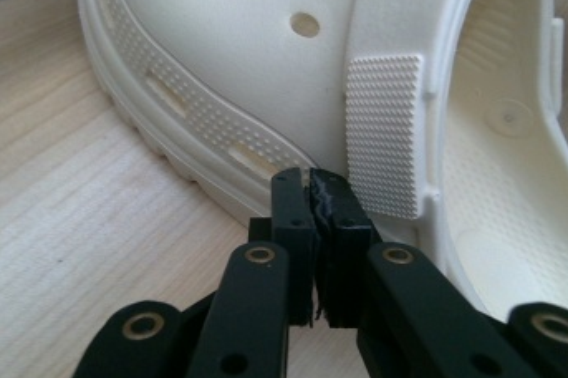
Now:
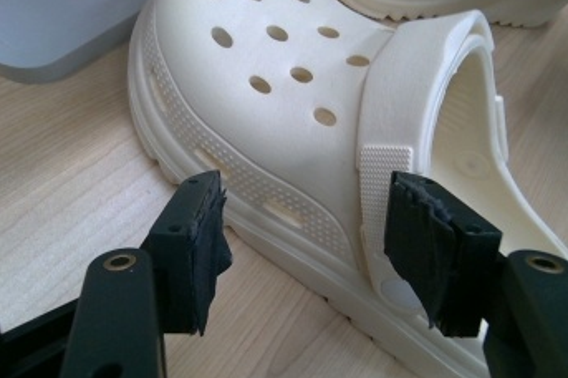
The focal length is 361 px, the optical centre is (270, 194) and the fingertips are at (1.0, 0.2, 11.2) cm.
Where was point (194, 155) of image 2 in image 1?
[147, 84]
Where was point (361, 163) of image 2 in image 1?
[349, 84]
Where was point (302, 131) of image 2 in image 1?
[273, 46]
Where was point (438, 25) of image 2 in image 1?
out of view
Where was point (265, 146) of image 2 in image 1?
[226, 68]
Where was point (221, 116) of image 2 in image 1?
[173, 27]
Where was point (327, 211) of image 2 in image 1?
[305, 157]
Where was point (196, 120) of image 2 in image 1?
[142, 34]
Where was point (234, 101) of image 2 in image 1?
[187, 7]
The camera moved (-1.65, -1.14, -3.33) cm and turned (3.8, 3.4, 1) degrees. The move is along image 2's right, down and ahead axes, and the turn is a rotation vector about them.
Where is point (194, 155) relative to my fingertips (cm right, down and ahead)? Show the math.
In image 1: (147, 84)
Lens distortion: small
With the camera's turn undone = (147, 84) rotated by (-3.8, -3.4, -1) degrees = (123, 110)
Parallax in x = 123 − 194 = -71 px
Pixels from centre = 123 − 270 = -147 px
Depth = (focal length × move right − pixels from centre × move ahead) ÷ parallax = (361 × (-1.65) − (-147) × (-3.33)) ÷ (-71) = (-595.65 − 489.51) ÷ (-71) = -1085.16 ÷ (-71) = 15.3 cm
Right of the camera = (x − centre x) × depth ÷ focal length = (194 − 270) × 15.3 ÷ 361 = -3.2 cm
Down from the camera = (y − centre y) × depth ÷ focal length = (155 − 194) × 15.3 ÷ 361 = -1.7 cm
Offset = (right, down, depth) − fingertips = (-3.2, -1.7, 15.3) − (1.0, 0.2, 11.2) = (-4.2, -1.9, 4.1) cm
Is that point where the fingertips would close? no
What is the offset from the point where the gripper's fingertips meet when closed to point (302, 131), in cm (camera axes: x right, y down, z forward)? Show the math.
In image 1: (273, 46)
Lens distortion: small
With the camera's turn undone = (273, 46) rotated by (-3.8, -3.4, -1) degrees = (249, 73)
Parallax in y = 73 − 131 = -58 px
Pixels from centre = 73 − 194 = -121 px
Depth = (focal length × move down − pixels from centre × move ahead) ÷ parallax = (361 × (-1.14) − (-121) × (-3.33)) ÷ (-58) = (-411.54 − 402.93) ÷ (-58) = -814.47 ÷ (-58) = 14.0 cm
Right of the camera = (x − centre x) × depth ÷ focal length = (302 − 270) × 14.0 ÷ 361 = 1.2 cm
Down from the camera = (y − centre y) × depth ÷ focal length = (131 − 194) × 14.0 ÷ 361 = -2.4 cm
Offset = (right, down, depth) − fingertips = (1.2, -2.4, 14.0) − (1.0, 0.2, 11.2) = (0.2, -2.6, 2.8) cm
Is that point where the fingertips would close? no
